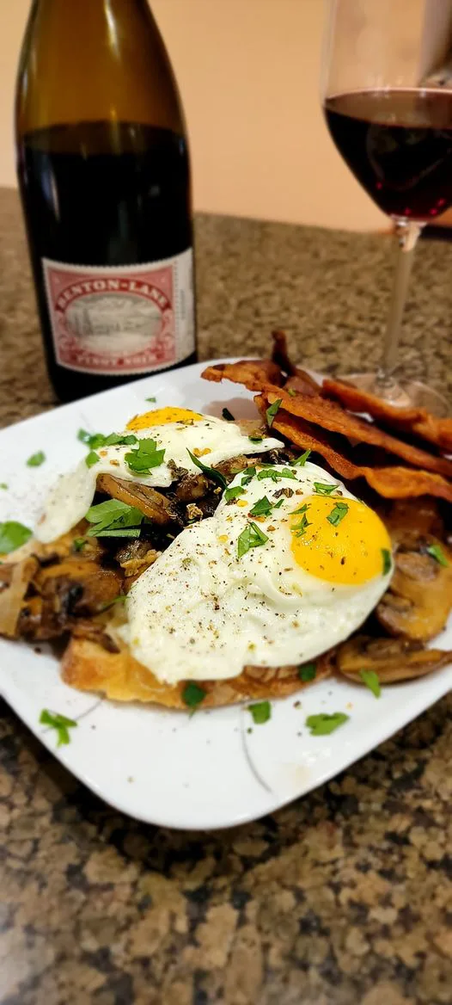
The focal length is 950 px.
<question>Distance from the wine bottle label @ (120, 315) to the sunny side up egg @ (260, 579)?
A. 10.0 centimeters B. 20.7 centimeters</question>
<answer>B.</answer>
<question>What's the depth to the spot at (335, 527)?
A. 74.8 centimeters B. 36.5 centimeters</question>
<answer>B.</answer>
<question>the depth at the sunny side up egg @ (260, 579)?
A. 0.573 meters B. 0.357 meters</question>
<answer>B.</answer>
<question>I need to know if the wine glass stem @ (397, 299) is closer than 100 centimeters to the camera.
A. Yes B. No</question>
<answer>A.</answer>
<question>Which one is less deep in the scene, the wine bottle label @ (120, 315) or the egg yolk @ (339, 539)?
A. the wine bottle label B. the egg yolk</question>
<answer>B.</answer>
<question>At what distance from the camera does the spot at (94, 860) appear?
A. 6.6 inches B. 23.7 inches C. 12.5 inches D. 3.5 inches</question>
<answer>C.</answer>
